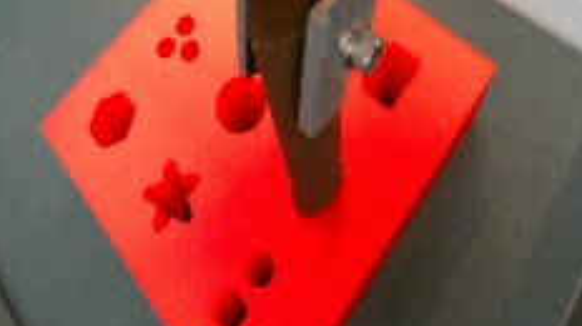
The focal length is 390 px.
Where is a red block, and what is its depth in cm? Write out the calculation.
Position in the image: (194, 201)
Endpoints: (89, 72), (382, 260)
Apparent size = sqrt((382 - 89)**2 + (260 - 72)**2) = 348 px
True size ~ 23.4 cm
Distance = focal length * true size / apparent size = 390 * 23.4 / 348 = 26.2 cm
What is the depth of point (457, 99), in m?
0.246
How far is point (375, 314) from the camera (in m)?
0.257
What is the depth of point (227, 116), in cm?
28.9
